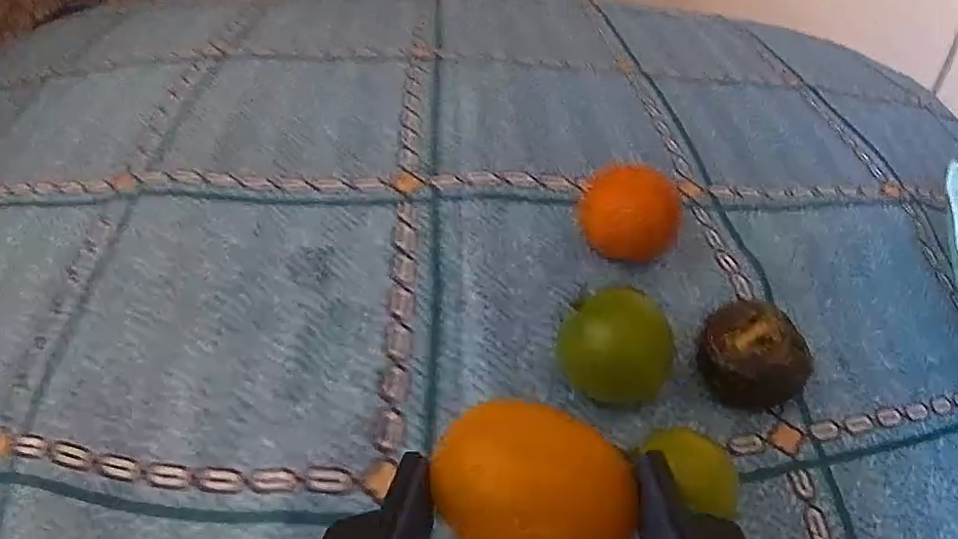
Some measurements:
(1) Counting objects from the left edge of the photo, would the yellow-green fruit @ (697,466) be counted before the large oval orange fruit @ (536,490)?
Solution: No
(2) In a re-render with exponential distance fog, which would show weaker contrast, the large oval orange fruit @ (536,490) or the round green fruit @ (616,346)?
Solution: The round green fruit
(3) If the rule is 'grab the round green fruit @ (616,346) unless it is farther from the camera than the large oval orange fruit @ (536,490)', should the round green fruit @ (616,346) be grabbed?
Solution: No
(4) Which side of the yellow-green fruit @ (697,466) do I nudge, right or left, so it ends up farther from the middle of the image?
Solution: Left
(5) Suppose the arm on whichever side of the frame is closer handles the dark brown fruit @ (755,353). Is that the right-side arm?
Solution: Yes
